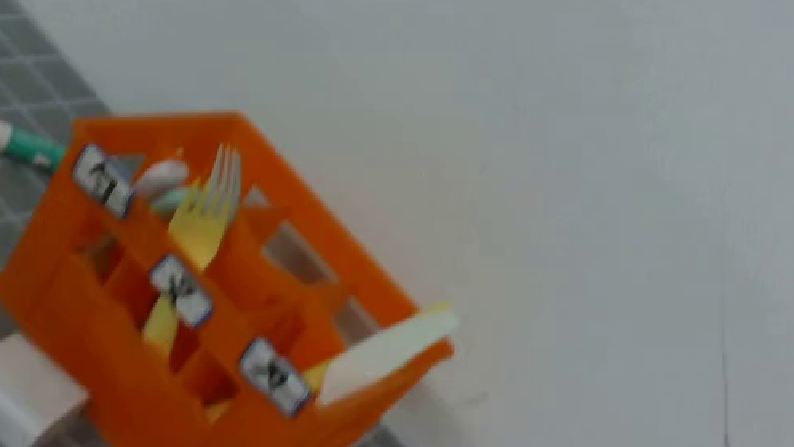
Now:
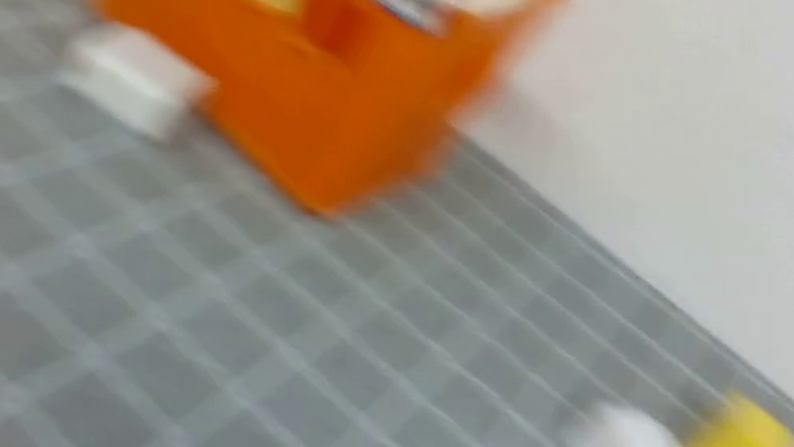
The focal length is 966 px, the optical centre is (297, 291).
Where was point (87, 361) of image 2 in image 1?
out of view
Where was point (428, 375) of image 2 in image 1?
out of view
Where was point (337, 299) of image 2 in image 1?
out of view
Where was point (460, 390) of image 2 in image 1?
out of view
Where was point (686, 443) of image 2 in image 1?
out of view
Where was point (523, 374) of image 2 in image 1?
out of view
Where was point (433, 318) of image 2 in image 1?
out of view
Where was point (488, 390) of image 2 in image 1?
out of view
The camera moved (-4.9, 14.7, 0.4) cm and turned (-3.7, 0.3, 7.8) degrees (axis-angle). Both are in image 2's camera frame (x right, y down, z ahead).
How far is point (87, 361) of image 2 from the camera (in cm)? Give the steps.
In image 1: out of view, so can't triangulate
Depth by eye ≈ 34.9 cm
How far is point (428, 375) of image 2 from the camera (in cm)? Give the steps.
In image 1: out of view, so can't triangulate
Depth by eye ≈ 43.8 cm
